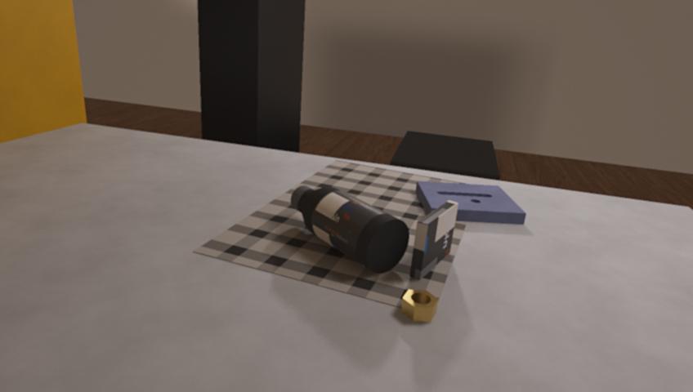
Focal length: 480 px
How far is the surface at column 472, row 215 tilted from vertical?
0 degrees
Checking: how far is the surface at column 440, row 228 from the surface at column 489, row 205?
0.172 meters
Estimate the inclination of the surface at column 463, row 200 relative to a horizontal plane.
3 degrees
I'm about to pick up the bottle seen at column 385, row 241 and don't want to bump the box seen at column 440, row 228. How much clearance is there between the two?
0.013 meters
